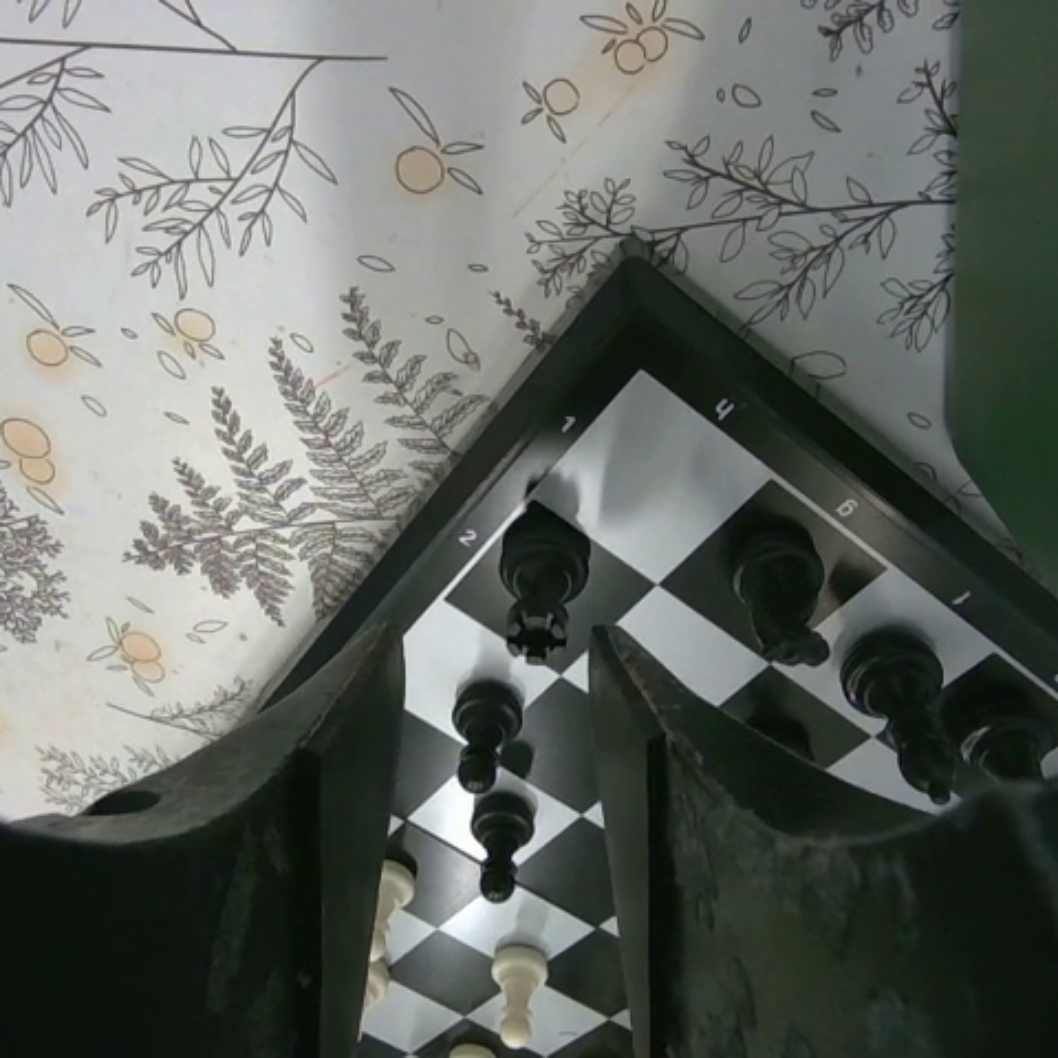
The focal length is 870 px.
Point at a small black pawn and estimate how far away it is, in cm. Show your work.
Location: (488, 706)
Endpoints: (487, 679), (487, 790)
Apparent size = 790 − 679 = 111 px
Physical size ≈ 2.5 cm
Distance from the camera = focal length × physical size ÷ apparent size = 870 × 2.5 ÷ 111 = 19.6 cm
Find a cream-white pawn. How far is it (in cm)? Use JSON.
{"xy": [519, 968], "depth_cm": 24.0}
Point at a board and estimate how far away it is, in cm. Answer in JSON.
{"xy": [655, 430], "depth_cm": 15.8}
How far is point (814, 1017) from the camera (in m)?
0.05
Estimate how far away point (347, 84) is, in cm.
14.7
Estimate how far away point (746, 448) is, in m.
0.16
